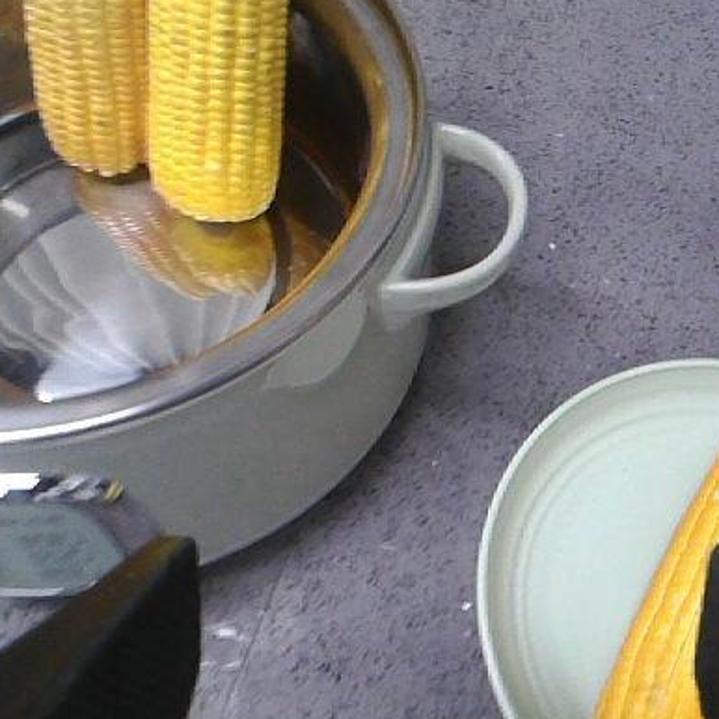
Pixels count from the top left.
The corn @ column 217, row 10: how do the jaws need to move on all three axes to get there (inches)? left: 3.1 / up: 2.9 / forward: 9.3
is the electric pot on the gripper's right side no
Advance the TCP 2 inches along its approach direction: would it remain short of the electric pot? yes
